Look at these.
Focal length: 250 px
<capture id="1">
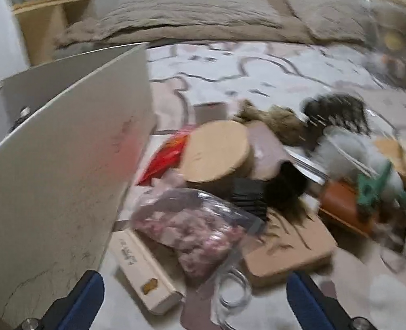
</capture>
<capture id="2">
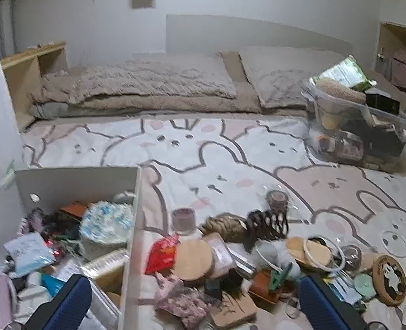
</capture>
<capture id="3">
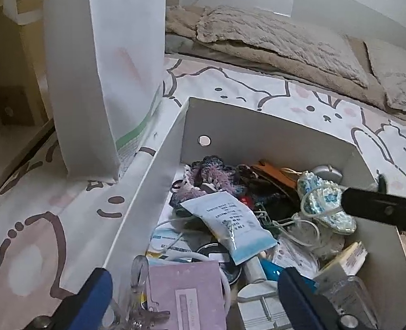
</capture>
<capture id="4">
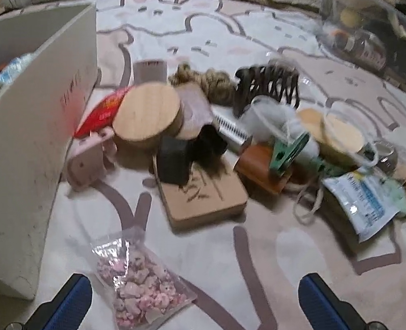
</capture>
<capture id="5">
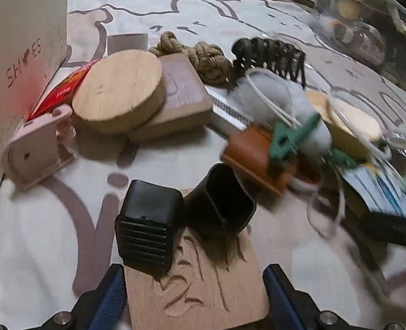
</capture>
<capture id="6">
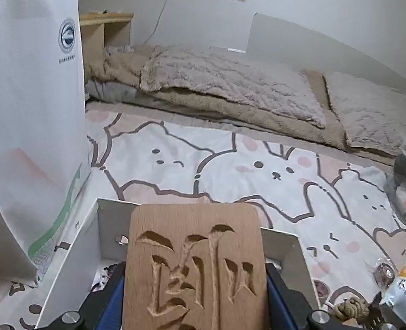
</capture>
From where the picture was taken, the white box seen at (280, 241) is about 11.9 inches away.
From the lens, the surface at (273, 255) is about 12.4 inches away.
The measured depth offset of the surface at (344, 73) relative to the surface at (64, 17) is 32.1 inches.
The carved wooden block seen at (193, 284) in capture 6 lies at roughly 3.7 inches from the camera.
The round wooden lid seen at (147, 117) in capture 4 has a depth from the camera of 8.4 inches.
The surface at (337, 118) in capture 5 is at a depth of 7.3 inches.
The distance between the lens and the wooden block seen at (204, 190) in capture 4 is 7.6 inches.
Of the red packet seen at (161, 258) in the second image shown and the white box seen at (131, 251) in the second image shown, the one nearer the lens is the white box.
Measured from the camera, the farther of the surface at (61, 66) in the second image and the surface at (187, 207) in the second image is the surface at (61, 66) in the second image.
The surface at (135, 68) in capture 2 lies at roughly 37.4 inches from the camera.
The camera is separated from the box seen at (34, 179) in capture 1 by 3.8 inches.
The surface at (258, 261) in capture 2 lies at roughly 13.4 inches from the camera.
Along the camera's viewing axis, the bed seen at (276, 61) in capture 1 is 20.3 inches out.
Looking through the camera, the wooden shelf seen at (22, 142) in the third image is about 14.0 inches away.
